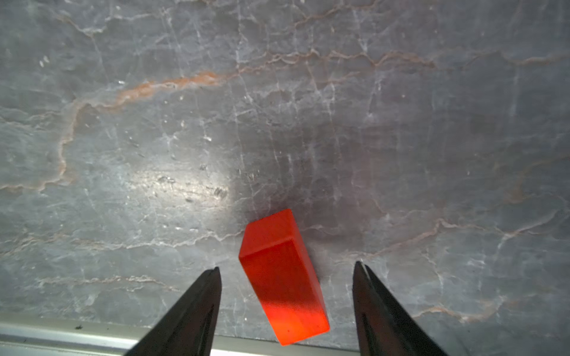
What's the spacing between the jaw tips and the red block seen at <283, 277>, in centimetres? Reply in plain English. The Euclidean distance from the gripper fingertips to the red block seen at <283, 277> is 0.4 centimetres.
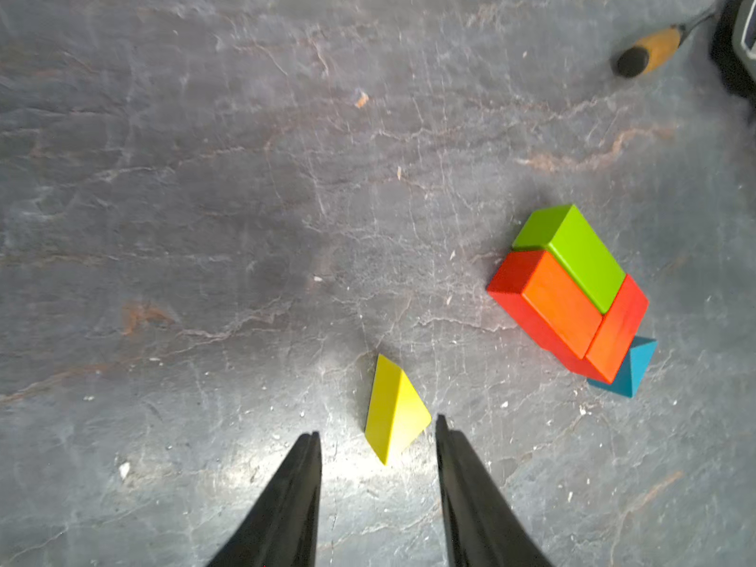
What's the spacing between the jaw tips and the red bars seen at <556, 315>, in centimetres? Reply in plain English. The Euclidean distance from the gripper fingertips to the red bars seen at <556, 315> is 13.2 centimetres.
